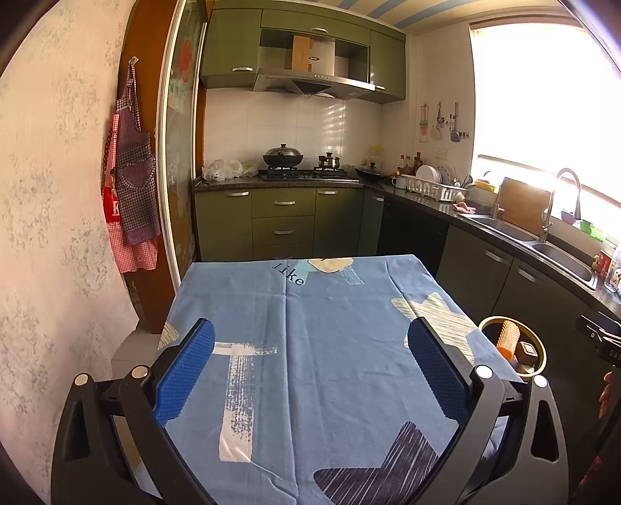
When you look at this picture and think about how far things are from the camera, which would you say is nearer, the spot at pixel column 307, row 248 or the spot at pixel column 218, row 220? The spot at pixel column 218, row 220.
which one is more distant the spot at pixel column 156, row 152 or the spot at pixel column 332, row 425 The spot at pixel column 156, row 152.
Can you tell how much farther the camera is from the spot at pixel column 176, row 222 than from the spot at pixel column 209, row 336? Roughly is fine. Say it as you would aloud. One hundred centimetres.
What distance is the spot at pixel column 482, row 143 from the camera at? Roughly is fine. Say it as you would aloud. One hundred twenty-one centimetres.
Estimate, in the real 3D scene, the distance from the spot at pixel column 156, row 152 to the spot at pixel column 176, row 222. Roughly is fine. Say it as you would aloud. Forty-two centimetres.
